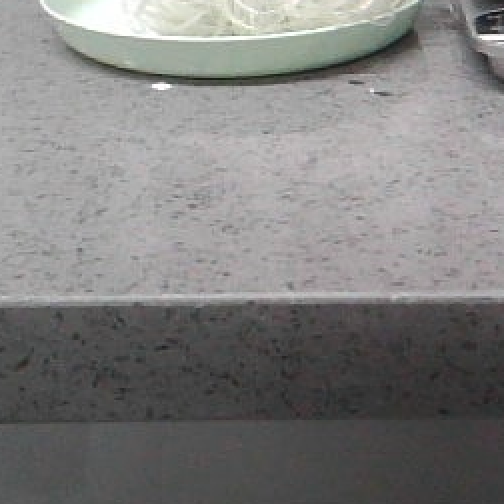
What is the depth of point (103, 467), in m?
0.30
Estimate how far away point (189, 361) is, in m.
0.27
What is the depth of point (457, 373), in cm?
26.8
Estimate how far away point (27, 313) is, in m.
0.26
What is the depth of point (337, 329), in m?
0.26
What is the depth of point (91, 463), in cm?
30.0
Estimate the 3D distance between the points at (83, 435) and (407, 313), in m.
0.11
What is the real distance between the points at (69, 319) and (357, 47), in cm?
19.7
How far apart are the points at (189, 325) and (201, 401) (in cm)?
2.4
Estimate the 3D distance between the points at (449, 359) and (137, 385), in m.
0.09
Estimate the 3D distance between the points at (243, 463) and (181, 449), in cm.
1.9
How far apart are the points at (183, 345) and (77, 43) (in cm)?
19.7
